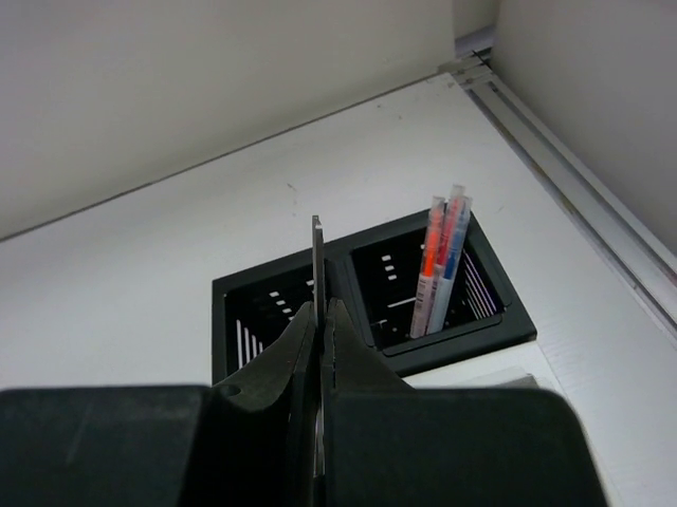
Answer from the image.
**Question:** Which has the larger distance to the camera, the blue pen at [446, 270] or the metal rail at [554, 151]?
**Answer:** the metal rail

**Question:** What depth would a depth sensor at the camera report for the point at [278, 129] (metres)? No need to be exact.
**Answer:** approximately 0.63 m

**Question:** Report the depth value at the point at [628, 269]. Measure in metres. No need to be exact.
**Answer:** approximately 0.38 m

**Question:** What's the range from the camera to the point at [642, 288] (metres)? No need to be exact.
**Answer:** approximately 0.37 m

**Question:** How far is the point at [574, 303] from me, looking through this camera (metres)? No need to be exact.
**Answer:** approximately 0.35 m

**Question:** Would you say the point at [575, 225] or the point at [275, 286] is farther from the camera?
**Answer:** the point at [575, 225]

